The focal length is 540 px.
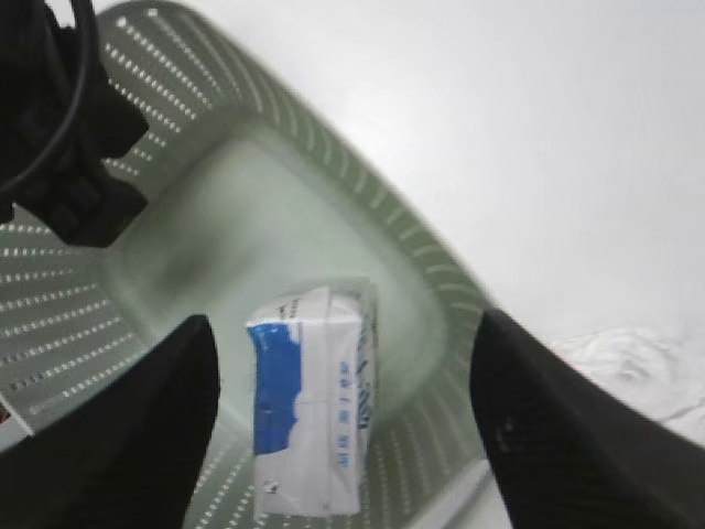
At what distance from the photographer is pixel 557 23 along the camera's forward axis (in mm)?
317

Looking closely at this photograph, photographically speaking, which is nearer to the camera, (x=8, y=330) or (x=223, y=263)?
(x=8, y=330)

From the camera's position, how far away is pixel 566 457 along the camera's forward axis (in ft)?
0.256

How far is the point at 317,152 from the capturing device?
312mm

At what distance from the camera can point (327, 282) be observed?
31.3 centimetres

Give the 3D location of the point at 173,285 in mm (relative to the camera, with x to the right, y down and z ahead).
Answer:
(-106, 24, 318)

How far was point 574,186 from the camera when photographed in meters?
0.315

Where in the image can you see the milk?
(313, 408)

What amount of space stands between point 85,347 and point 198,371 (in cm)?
22.1

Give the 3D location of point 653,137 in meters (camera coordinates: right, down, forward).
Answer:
(0.172, -0.062, 0.314)

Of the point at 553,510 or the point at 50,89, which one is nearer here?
the point at 553,510

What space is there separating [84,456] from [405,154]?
26.9 cm

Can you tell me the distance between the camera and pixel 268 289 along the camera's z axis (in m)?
0.315

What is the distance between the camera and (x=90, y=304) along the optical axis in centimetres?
30.4

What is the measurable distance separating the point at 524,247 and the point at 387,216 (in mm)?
82

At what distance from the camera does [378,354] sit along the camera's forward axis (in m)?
0.311

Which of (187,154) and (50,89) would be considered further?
(187,154)

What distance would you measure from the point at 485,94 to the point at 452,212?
72mm
